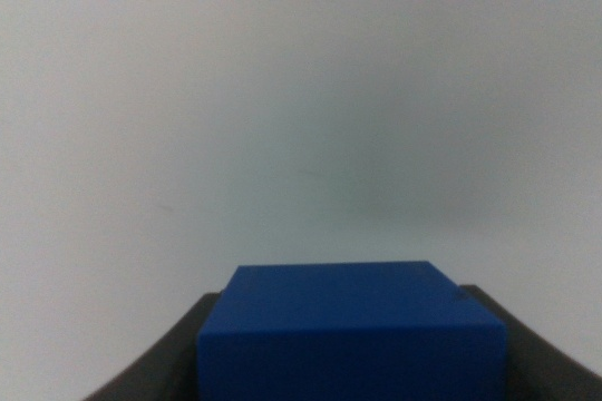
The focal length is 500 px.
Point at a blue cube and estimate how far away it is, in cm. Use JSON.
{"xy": [343, 330], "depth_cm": 9.2}
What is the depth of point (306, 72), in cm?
18.6
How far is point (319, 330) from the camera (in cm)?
9.2
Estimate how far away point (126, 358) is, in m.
0.190
